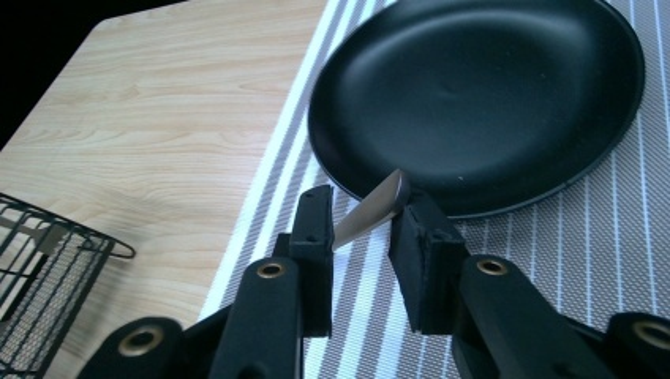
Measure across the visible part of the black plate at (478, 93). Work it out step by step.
Real size: about 20.2 cm
Edge pixels: (310, 108), (636, 108)
Apparent size = 636 - 310 = 326 px
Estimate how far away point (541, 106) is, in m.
0.222
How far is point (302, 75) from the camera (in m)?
0.339
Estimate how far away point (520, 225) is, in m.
0.202
